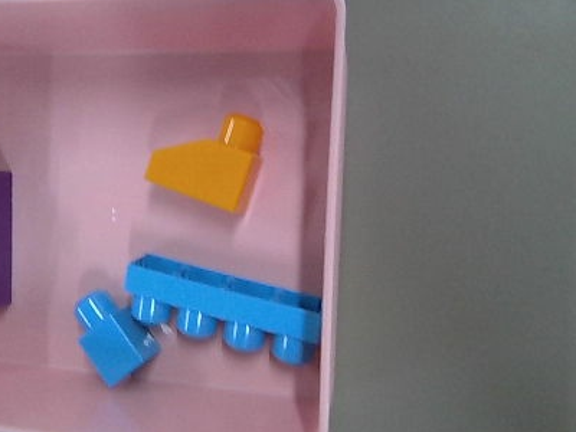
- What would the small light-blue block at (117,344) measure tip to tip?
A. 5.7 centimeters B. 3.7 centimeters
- A
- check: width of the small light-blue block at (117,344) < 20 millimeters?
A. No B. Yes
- A
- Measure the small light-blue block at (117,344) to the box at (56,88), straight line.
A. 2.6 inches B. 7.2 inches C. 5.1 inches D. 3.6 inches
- B
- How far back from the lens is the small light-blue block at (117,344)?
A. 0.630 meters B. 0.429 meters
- B
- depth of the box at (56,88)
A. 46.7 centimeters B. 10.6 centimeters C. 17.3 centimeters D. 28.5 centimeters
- A
